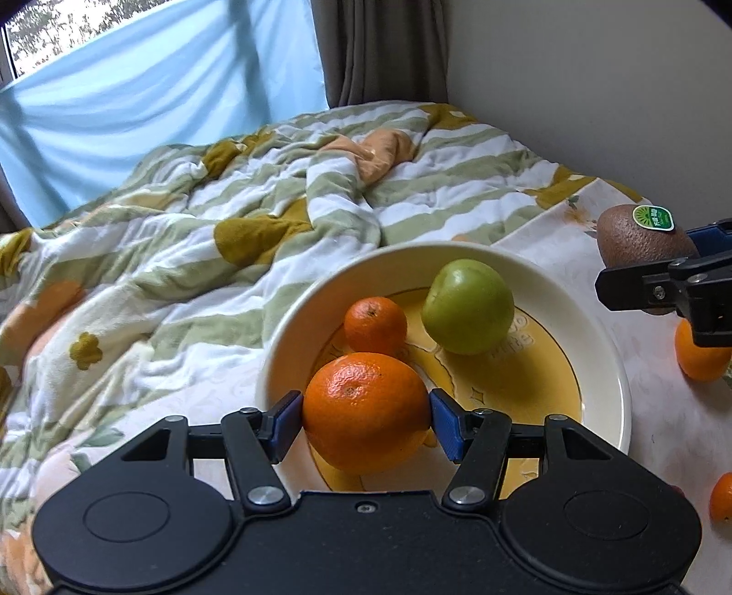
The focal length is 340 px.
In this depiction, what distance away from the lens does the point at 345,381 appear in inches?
4.93

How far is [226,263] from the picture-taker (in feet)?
1.657

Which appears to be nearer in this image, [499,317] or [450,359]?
[499,317]

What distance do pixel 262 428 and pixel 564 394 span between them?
16.1 cm

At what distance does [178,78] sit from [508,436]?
1.317 m

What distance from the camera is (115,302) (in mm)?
446

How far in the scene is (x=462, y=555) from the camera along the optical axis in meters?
0.045

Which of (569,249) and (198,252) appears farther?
(198,252)

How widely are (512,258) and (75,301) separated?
0.727 m

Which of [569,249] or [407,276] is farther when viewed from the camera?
[569,249]

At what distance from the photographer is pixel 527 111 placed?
2.556 feet

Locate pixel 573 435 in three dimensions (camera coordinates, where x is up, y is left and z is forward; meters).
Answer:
(-0.034, -0.061, 0.083)

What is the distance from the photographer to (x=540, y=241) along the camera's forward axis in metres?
0.267

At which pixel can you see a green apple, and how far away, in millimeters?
[466, 306], 164 millimeters

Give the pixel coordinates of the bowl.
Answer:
[293, 338]

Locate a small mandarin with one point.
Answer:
[375,325]

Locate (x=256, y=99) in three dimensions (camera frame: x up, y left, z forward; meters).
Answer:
(0.811, 0.407, 1.017)

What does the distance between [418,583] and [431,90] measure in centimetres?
136.7

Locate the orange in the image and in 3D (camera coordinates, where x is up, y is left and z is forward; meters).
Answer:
(366,412), at (-0.033, 0.000, 0.117)

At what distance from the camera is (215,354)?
403 mm

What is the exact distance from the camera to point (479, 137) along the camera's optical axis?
2.370ft
